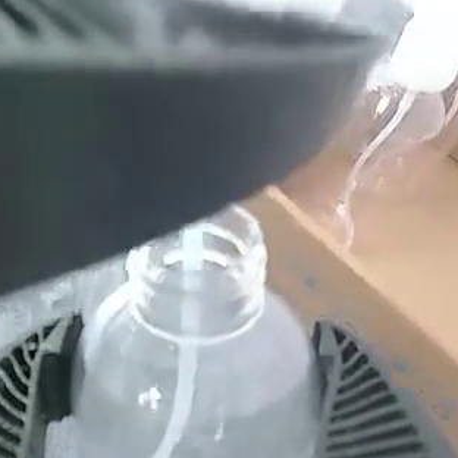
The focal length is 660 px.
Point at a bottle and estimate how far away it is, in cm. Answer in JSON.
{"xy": [195, 391], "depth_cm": 10.0}
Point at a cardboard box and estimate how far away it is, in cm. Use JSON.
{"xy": [435, 294], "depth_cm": 32.2}
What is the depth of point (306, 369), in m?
0.109
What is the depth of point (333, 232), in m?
0.330
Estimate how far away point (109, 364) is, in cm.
10.7
